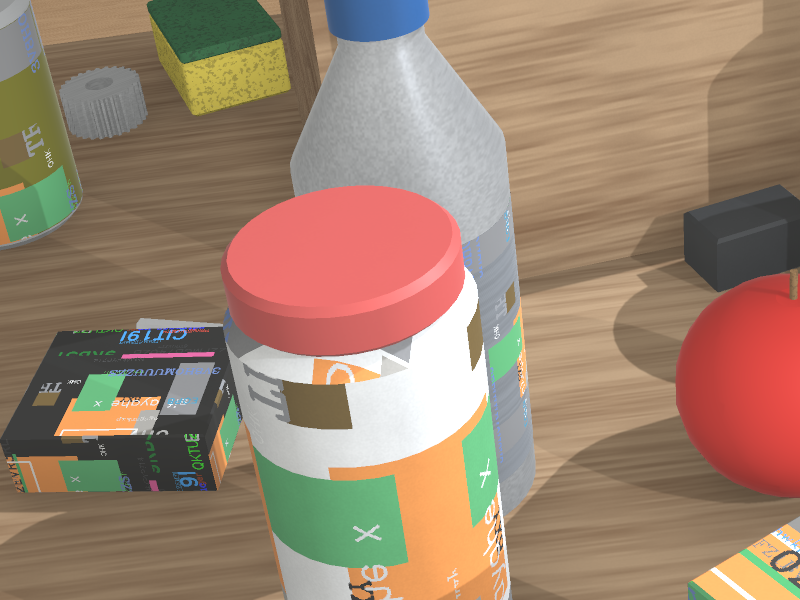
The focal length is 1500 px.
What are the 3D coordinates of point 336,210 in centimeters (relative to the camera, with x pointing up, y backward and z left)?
(2.4, -40.1, 1.7)

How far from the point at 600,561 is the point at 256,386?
16.0 centimetres

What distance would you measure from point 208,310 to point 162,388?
0.094m

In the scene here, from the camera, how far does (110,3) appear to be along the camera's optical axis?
11.608ft

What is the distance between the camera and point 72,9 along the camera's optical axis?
3536 mm

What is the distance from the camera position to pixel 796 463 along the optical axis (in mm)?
468

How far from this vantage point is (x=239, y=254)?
0.388m

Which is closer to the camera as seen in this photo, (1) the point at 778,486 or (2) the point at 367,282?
(2) the point at 367,282

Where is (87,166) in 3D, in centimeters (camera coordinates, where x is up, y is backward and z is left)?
(6.8, -77.0, 16.0)

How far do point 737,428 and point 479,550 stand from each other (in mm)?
103

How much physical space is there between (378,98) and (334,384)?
102 millimetres

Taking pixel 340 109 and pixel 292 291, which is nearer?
pixel 292 291

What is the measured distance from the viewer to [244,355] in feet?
1.257

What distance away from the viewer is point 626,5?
1.890ft

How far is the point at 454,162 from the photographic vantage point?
44.0 cm

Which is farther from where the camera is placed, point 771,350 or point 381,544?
point 771,350

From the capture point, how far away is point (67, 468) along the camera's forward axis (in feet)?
1.787
